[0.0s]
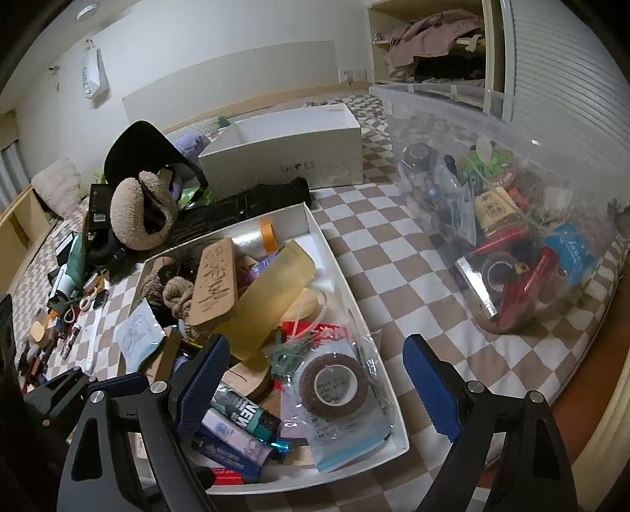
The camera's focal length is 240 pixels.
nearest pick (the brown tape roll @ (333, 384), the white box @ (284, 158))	the brown tape roll
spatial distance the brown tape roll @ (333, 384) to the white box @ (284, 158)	0.376 meters
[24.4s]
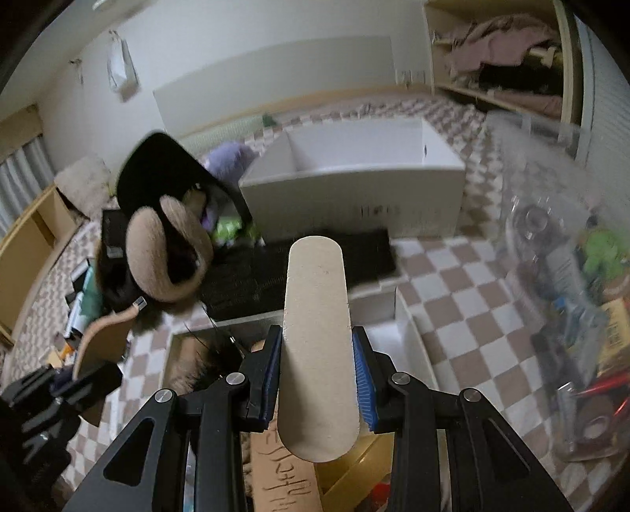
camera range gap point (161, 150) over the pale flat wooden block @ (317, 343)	0.154 meters
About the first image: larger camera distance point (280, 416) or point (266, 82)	point (266, 82)
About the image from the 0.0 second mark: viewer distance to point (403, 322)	0.233 meters
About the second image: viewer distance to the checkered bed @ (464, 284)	0.265 meters
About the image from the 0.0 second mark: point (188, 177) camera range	0.470 meters
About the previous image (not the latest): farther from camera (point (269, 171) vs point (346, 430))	point (269, 171)
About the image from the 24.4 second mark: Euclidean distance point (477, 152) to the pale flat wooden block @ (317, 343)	0.659 meters
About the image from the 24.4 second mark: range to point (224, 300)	0.299 meters
